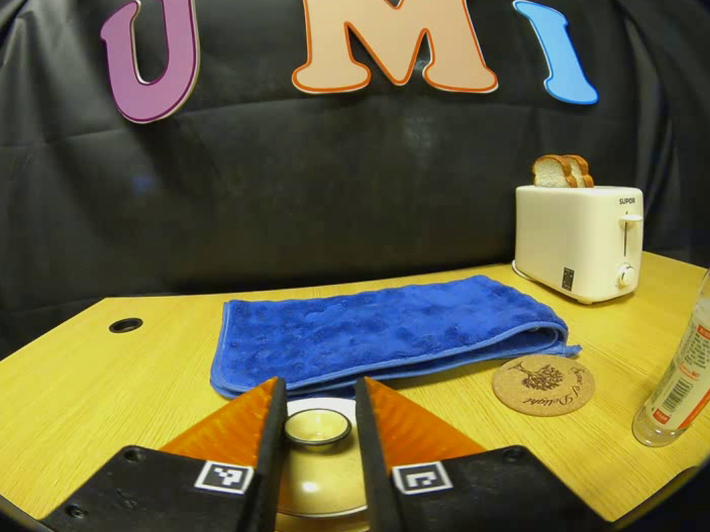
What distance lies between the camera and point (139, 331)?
13.79 inches

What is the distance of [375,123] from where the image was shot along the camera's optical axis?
1.481 ft

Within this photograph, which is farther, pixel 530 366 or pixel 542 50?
pixel 542 50

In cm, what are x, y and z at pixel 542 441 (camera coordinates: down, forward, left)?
(13.3, 15.6, -12.7)

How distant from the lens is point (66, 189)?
39.1 cm

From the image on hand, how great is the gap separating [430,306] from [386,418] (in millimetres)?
223

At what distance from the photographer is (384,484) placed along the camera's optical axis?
6.7 cm

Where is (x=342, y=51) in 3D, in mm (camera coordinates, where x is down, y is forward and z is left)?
(-377, 400, 9)

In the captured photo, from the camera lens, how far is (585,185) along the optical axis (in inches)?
13.98

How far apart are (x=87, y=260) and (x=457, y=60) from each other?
0.778 metres

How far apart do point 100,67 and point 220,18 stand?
0.245 metres

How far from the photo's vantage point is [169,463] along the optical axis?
0.060 metres

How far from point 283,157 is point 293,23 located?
267 millimetres

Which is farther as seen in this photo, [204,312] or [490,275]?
[490,275]

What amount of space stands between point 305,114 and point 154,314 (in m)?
0.414

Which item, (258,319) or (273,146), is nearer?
(258,319)

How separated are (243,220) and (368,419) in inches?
16.95

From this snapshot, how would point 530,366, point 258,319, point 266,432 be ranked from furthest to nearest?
1. point 258,319
2. point 530,366
3. point 266,432

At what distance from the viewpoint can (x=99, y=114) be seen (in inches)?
14.36

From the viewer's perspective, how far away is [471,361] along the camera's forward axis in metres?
0.239

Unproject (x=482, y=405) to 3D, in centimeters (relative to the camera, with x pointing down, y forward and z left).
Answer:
(11.9, 20.8, -9.7)

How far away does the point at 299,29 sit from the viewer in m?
0.377

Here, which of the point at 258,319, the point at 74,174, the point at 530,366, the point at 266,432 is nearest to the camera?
the point at 266,432
